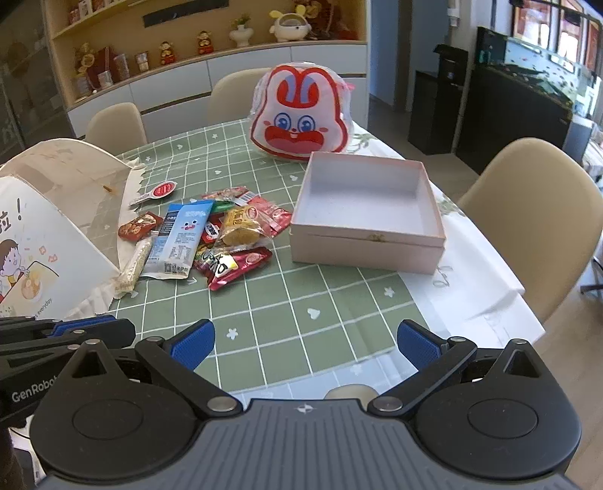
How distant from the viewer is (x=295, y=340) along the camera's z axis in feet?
1.028

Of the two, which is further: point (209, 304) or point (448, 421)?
point (209, 304)

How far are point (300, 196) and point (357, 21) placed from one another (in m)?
1.447

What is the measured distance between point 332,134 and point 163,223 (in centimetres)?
36.1

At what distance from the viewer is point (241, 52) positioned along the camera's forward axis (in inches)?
43.85

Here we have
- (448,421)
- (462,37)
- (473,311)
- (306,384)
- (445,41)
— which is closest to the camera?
(448,421)

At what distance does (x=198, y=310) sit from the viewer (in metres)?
0.342

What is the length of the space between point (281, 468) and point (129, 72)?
73.23 inches

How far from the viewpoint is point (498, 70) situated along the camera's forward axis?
1.392 m

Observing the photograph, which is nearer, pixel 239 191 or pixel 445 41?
pixel 239 191

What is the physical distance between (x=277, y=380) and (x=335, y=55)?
5.048 feet

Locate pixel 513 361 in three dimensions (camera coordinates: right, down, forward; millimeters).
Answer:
(68, 35, 69)

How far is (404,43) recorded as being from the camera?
2.339 meters

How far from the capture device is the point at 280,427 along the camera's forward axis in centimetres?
4.9

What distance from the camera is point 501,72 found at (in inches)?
53.90

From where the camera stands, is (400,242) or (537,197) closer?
(400,242)

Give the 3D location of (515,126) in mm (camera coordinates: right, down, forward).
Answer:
(1532, -933, 1477)

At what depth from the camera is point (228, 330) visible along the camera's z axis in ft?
1.058

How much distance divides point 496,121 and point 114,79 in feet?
8.658

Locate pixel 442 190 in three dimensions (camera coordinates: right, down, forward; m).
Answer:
(1.014, -0.473, 1.884)

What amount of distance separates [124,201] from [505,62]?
2.544m

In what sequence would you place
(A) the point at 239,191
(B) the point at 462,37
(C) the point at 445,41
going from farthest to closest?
(C) the point at 445,41, (B) the point at 462,37, (A) the point at 239,191

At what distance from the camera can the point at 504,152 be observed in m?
0.601
